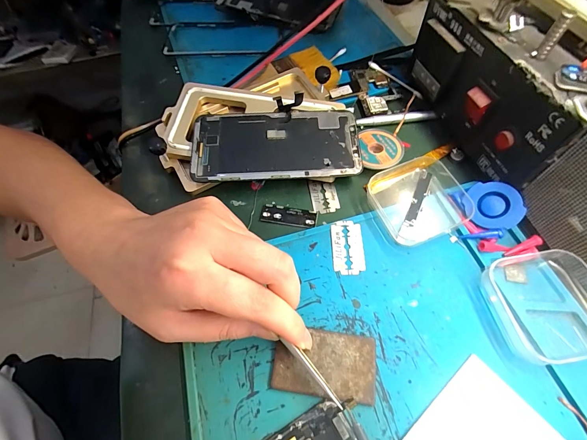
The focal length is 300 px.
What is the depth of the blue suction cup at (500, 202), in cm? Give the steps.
Edge pixels: (473, 208), (526, 208)
True size ≈ 3.8 cm
Size in pixels = 526 - 473 = 53 px
Distance from the camera = focal length * true size / size in pixels = 300 * 3.8 / 53 = 21.5 cm
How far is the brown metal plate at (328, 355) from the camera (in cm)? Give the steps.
Edge pixels: (273, 355), (376, 371)
True size ≈ 6.4 cm
Size in pixels = sqrt((376 - 273)^2 + (371 - 355)^2) = 104 px
Distance from the camera = focal length * true size / size in pixels = 300 * 6.4 / 104 = 18.5 cm
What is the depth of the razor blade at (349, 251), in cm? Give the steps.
Edge pixels: (345, 220), (350, 275)
True size ≈ 4.1 cm
Size in pixels = sqrt((350 - 345)^2 + (275 - 220)^2) = 55 px
Distance from the camera = focal length * true size / size in pixels = 300 * 4.1 / 55 = 22.4 cm
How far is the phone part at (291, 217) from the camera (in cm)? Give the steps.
Edge pixels: (260, 212), (316, 220)
True size ≈ 4.5 cm
Size in pixels = sqrt((316 - 260)^2 + (220 - 212)^2) = 57 px
Distance from the camera = focal length * true size / size in pixels = 300 * 4.5 / 57 = 23.7 cm
